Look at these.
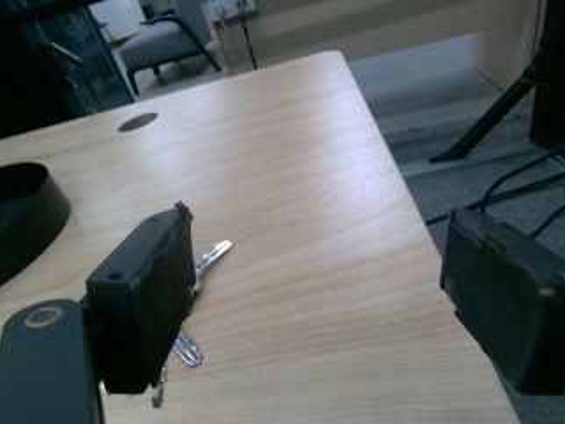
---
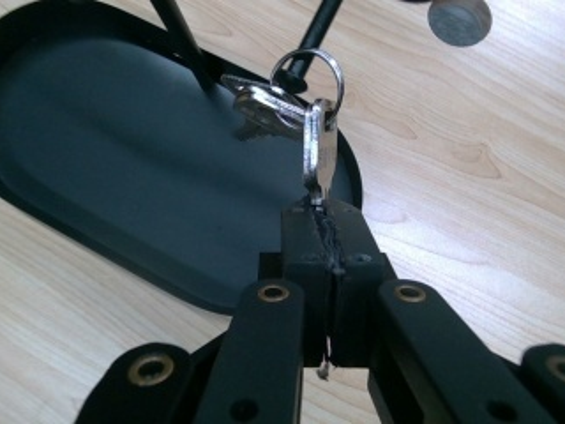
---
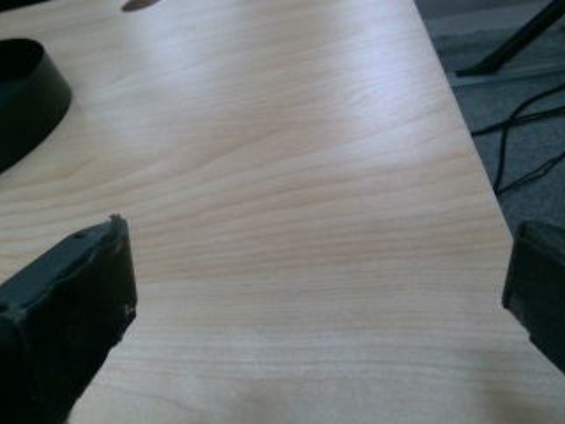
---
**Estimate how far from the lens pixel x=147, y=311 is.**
Around 0.143 metres.

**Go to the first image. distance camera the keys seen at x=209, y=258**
0.210 metres, roughly.

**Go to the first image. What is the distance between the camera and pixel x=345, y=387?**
The camera is 0.134 metres from pixel x=345, y=387.

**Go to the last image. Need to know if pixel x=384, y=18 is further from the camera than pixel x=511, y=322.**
yes

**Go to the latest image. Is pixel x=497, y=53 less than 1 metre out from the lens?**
no

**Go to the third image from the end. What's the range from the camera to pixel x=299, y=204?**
It's about 0.232 metres away.

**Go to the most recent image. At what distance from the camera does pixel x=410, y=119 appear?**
That's 0.182 metres.

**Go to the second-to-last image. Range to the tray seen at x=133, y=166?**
It's roughly 0.281 metres from the lens.

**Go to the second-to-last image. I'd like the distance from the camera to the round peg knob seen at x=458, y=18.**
I'd estimate 0.293 metres.

